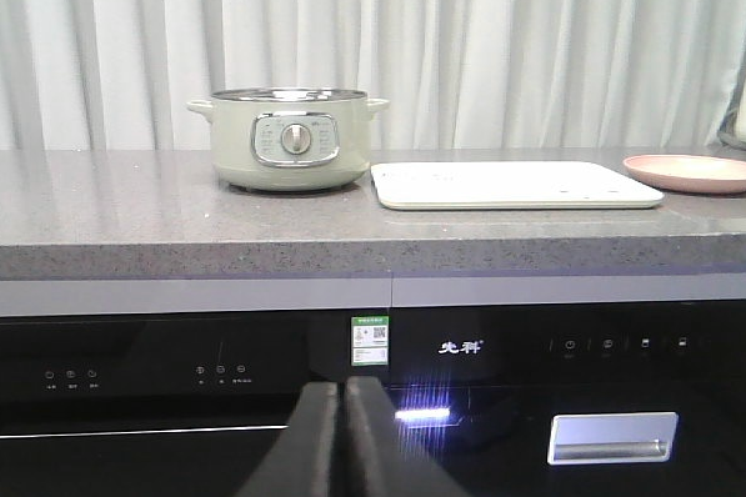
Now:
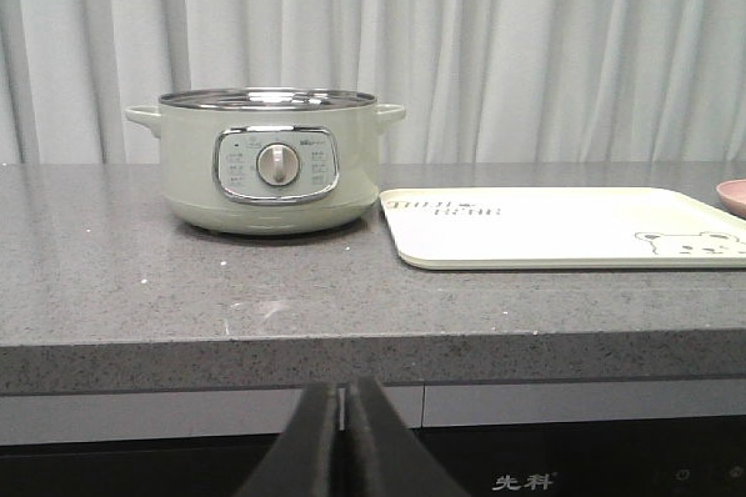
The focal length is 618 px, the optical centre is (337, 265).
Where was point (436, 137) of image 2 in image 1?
[421, 129]
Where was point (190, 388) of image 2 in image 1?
[241, 275]
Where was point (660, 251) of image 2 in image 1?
[567, 197]
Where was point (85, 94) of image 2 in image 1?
[143, 94]
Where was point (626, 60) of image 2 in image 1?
[574, 66]
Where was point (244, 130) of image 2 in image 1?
[272, 115]
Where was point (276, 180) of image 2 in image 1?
[294, 149]
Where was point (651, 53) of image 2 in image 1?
[594, 60]
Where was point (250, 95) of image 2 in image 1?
[274, 93]
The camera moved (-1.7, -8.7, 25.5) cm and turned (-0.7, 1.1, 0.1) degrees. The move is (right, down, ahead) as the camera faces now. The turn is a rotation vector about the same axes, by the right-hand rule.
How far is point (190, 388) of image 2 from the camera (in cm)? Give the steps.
Match in image 1: (241, 275)
Lens distortion: small
Without the rotation = (241, 275) rotated by (0.7, -1.1, -0.1) degrees = (229, 268)
Disparity in y = 268 - 388 = -120 px
Pixels from centre = 268 - 265 = 3 px
Depth = (focal length * move down - pixels from centre * move ahead) / disparity = (618 * (-8.7) - 3 * 25.5) / (-120) = (-5376.6 - 76.5) / (-120) = -5453.1 / (-120) = 45.4 cm
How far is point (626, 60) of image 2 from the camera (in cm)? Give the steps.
Match in image 1: (574, 66)
Lens distortion: small
Without the rotation = (574, 66) rotated by (0.7, -1.1, -0.1) degrees = (561, 59)
Disparity in x = 561 - 626 = -65 px
Pixels from centre = 561 - 337 = 224 px
Depth = (focal length * move right - pixels from centre * move ahead) / disparity = (618 * (-1.7) - 224 * 25.5) / (-65) = (-1050.6 - 5712) / (-65) = -6762.6 / (-65) = 104.0 cm
